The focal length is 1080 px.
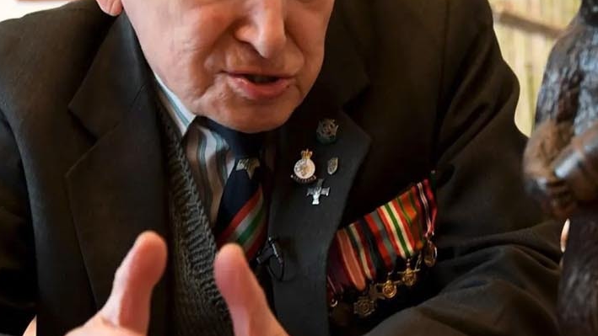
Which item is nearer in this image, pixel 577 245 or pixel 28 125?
pixel 577 245

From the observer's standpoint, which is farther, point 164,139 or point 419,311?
point 164,139

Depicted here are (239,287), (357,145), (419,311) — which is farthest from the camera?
(357,145)

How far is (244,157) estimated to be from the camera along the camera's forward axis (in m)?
1.12

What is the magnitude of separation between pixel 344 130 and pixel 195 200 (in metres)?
0.17

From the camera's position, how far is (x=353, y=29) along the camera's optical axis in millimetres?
1172

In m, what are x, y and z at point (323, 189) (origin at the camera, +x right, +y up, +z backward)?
(0.02, -0.02, -1.08)

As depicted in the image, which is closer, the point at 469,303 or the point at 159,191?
the point at 469,303

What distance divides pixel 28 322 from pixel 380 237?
1.31 ft

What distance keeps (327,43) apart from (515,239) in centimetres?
30

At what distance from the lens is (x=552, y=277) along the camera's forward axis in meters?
0.97

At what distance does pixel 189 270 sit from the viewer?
114 centimetres

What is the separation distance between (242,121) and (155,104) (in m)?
0.15

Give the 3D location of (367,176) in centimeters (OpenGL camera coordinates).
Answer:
(7, -1, -110)

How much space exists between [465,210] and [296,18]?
26cm

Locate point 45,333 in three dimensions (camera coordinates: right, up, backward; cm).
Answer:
(-26, -17, -114)

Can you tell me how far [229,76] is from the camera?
3.30 feet

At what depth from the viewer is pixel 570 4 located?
2.84 m

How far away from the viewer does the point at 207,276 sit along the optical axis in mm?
1138

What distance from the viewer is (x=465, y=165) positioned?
3.52 ft

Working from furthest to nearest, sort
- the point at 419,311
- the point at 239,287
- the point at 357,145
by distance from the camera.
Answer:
the point at 357,145 > the point at 419,311 > the point at 239,287

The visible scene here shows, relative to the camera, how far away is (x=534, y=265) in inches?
37.9

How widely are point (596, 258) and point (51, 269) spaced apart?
1.99ft
